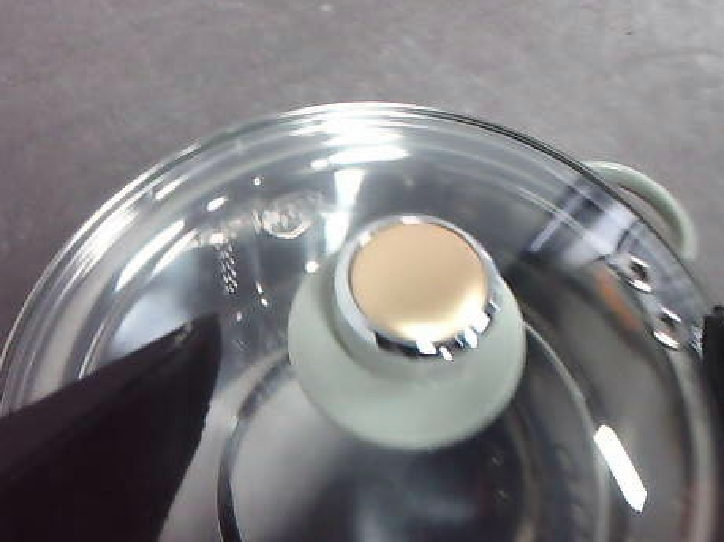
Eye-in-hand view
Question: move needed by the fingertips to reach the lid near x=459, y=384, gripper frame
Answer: Left by 0.2 centimeters; down by 5.6 centimeters; forward by 6.2 centimeters

